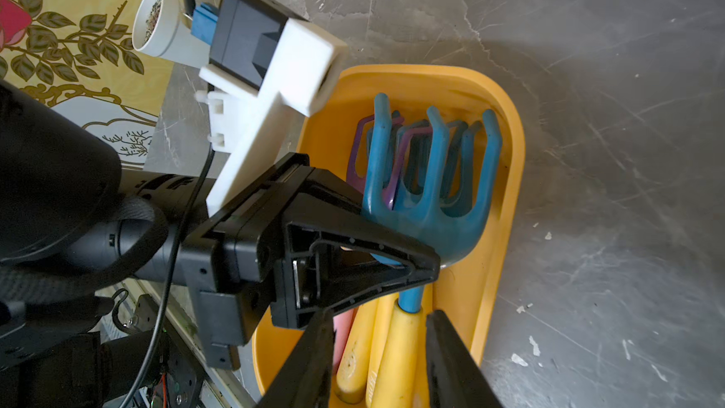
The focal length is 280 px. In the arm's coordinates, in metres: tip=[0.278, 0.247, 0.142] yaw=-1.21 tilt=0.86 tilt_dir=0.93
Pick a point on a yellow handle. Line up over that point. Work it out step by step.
Yellow handle: at (353, 370)
Going straight down, the gripper lands at: (470, 277)
Gap right in the image: about -0.083 m
Gap up in the image: about -0.066 m
Image right, in the arm's axes = (cos(yaw), sin(yaw)) = (cos(-1.21), sin(-1.21)) = (0.353, -0.936)
Image up, in the arm's axes = (-sin(yaw), cos(yaw)) = (0.936, 0.353)
Move = gap right * image right + gap up * image up = -0.083 * (0.353, -0.936) + (-0.066) * (0.936, 0.353) = (-0.091, 0.054) m
Target = tip + move = (0.278, 0.247) + (-0.091, 0.054) = (0.187, 0.301) m
Distance to move = sqrt((-0.091)^2 + 0.054^2) = 0.106 m
Lined up before moving (within 0.02 m)? 0.106 >= 0.02, so no
